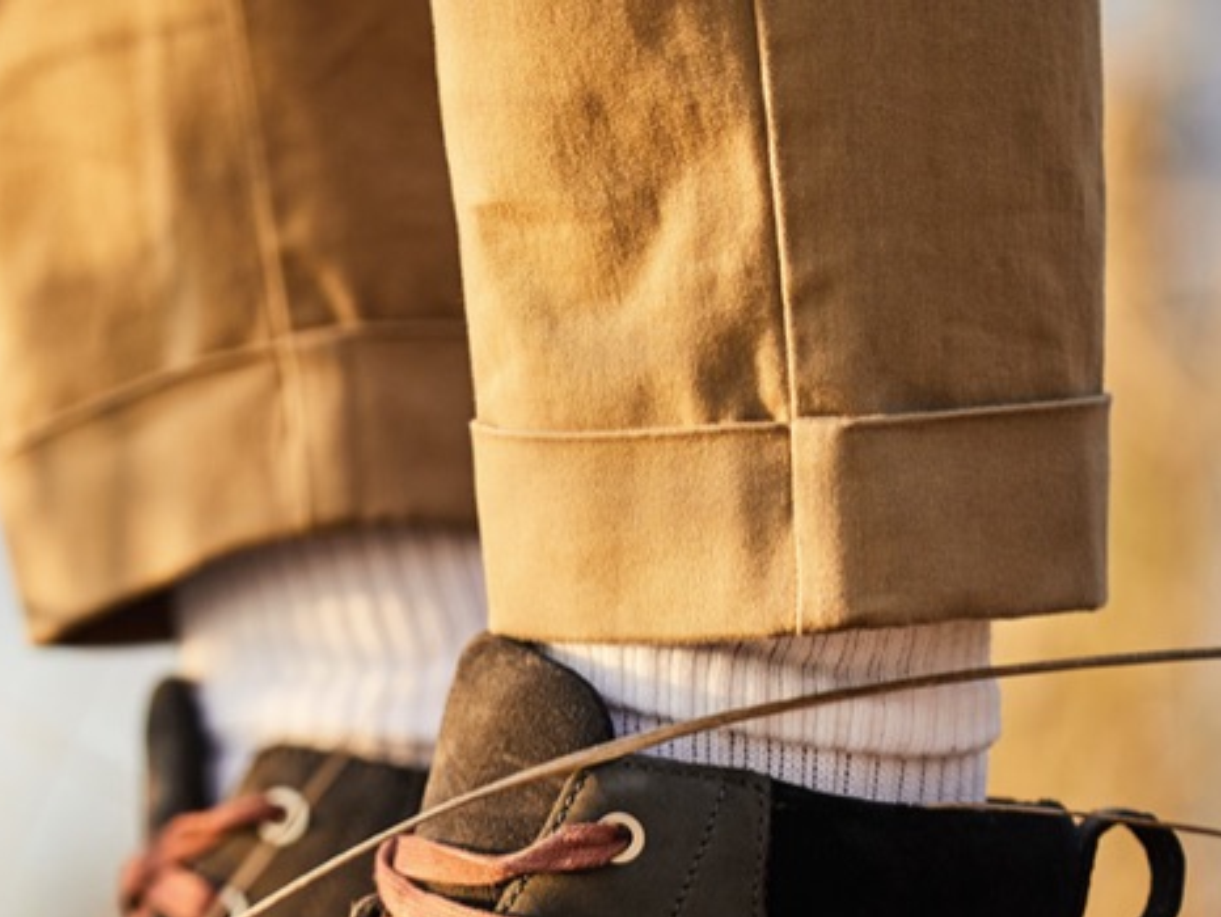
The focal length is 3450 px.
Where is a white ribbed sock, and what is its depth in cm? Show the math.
Pixel: (818, 734)
Edge pixels: (551, 651), (996, 724)
Apparent span = √((996 - 551)² + (724 - 651)²) = 451 px
Actual span ≈ 8.7 cm
Distance from the camera = focal length × actual span / apparent span = 3450 × 8.7 / 451 = 66.6 cm
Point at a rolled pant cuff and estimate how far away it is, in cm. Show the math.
Pixel: (795, 522)
Edge pixels: (486, 543), (1104, 506)
Apparent span = √((1104 - 486)² + (543 - 506)²) = 619 px
Actual span ≈ 11.4 cm
Distance from the camera = focal length × actual span / apparent span = 3450 × 11.4 / 619 = 63.5 cm
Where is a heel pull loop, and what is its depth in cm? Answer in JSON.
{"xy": [1156, 881], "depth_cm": 67.2}
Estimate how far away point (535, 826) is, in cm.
65.8
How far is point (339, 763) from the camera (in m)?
0.819
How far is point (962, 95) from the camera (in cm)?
61.5
